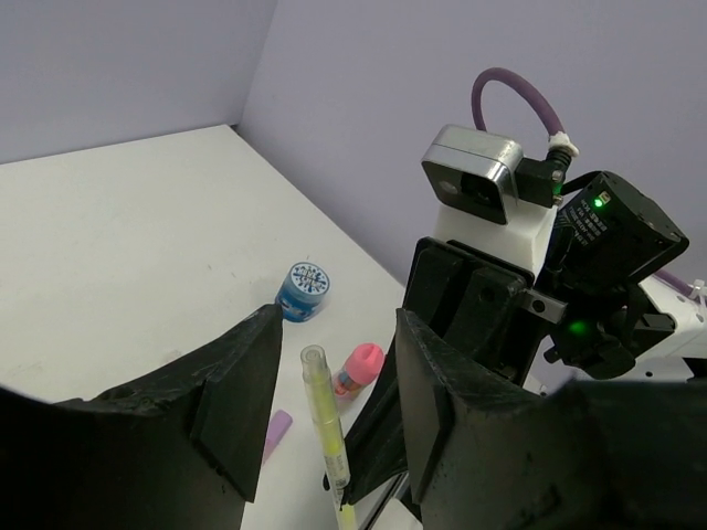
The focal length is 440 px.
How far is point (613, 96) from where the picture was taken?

58.0 centimetres

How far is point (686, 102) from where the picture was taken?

54.0 centimetres

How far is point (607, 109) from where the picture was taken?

59.0 centimetres

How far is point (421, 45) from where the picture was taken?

69.3 centimetres

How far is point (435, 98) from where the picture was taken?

71.3 centimetres

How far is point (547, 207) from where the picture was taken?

20.1 centimetres

